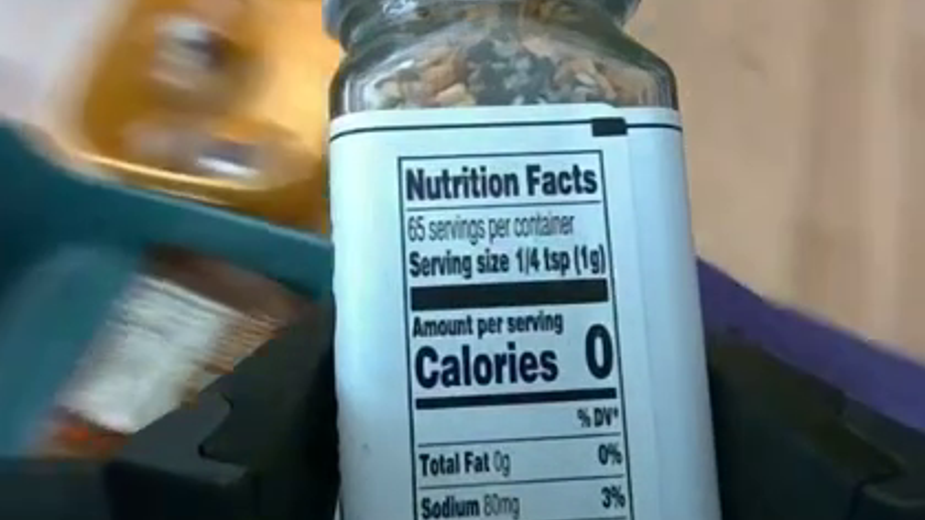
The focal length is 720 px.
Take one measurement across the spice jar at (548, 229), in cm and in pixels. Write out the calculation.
Actual size ≈ 4.1 cm
Edge pixels: (332, 238), (687, 224)
Size in pixels = √((687 - 332)² + (238 - 224)²) = 355 px
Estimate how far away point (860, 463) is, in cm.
6.0
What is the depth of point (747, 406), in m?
0.07
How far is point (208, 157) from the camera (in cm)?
29.2
